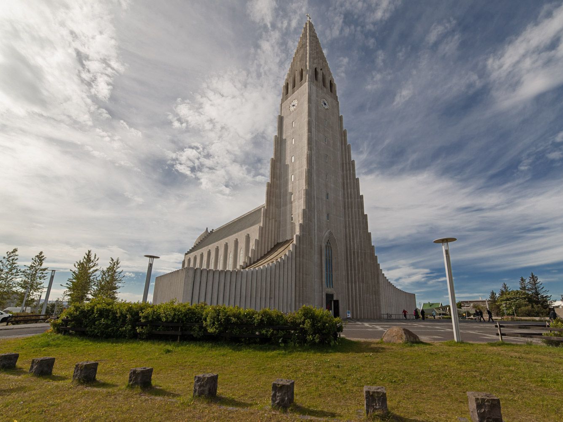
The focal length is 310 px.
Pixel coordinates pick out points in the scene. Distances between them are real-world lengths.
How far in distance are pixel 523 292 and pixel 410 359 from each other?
65.9 metres

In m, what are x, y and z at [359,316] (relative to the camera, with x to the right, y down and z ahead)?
(10.11, 13.62, 39.15)

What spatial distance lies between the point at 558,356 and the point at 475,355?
114 inches

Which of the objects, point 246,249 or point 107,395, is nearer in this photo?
point 107,395

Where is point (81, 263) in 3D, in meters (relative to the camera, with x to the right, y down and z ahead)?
(-27.61, 7.34, 43.16)

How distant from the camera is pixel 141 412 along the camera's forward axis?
608 centimetres

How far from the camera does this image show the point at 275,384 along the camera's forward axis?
637 cm

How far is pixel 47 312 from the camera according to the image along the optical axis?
5117cm

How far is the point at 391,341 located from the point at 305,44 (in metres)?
48.1

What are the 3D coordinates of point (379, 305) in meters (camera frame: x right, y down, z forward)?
(13.11, 12.69, 40.63)

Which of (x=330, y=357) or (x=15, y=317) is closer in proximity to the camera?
(x=330, y=357)

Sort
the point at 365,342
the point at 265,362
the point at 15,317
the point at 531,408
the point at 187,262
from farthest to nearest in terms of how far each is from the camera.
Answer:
1. the point at 187,262
2. the point at 15,317
3. the point at 365,342
4. the point at 265,362
5. the point at 531,408

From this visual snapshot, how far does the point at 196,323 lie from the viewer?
13.6 meters

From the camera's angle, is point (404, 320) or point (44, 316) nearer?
point (44, 316)

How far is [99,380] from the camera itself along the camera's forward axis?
26.9 ft

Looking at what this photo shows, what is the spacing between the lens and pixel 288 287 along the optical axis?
33429 millimetres

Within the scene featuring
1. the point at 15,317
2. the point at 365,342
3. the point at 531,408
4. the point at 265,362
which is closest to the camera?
the point at 531,408

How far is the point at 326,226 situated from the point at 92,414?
116 ft

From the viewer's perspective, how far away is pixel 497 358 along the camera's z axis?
391 inches

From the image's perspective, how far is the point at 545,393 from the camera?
7.05m

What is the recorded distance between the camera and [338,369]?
29.9ft

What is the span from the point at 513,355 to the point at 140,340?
14689 mm

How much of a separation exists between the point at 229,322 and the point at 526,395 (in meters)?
10.1
